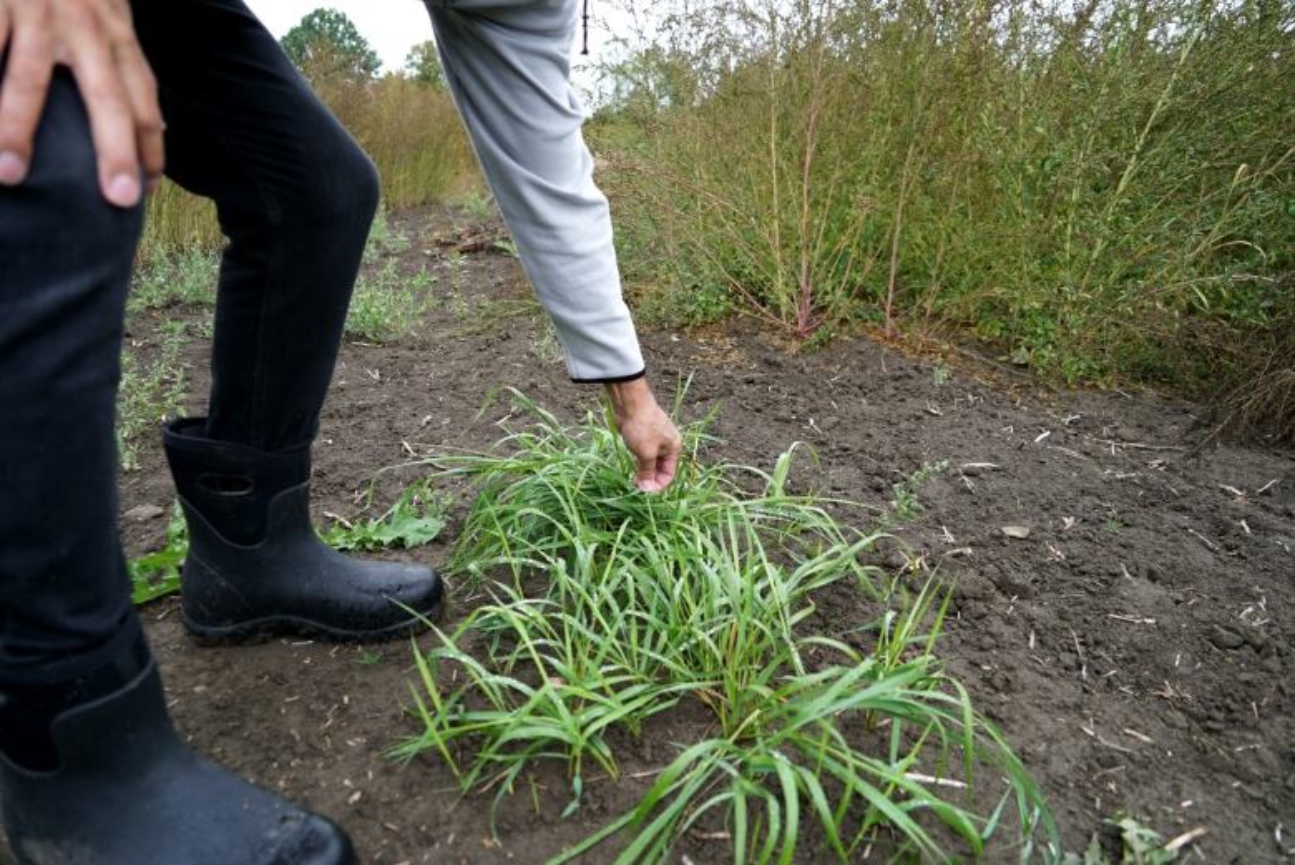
The estimated length of the boot sole at (304, 630) is 0.3 m.
The actual length of the black rubber boot at (276, 552) is close to 0.3 m.
Relative to the camera, the boot sole at (304, 630) sits at a depth of 1.4 m.
